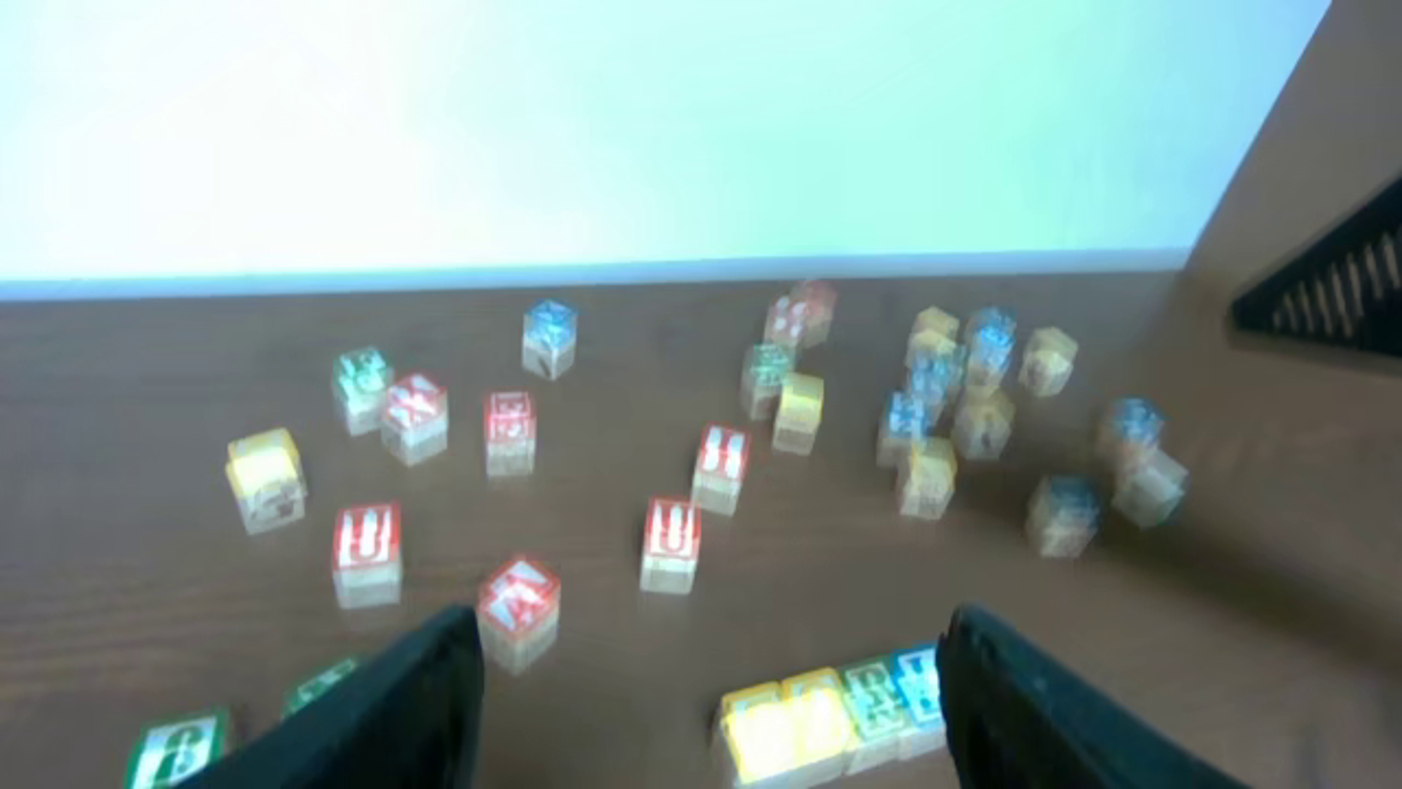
how big is the yellow-faced cube @ <266, 463> lengthwise
(Unit: m) Return JSON.
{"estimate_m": 0.052}
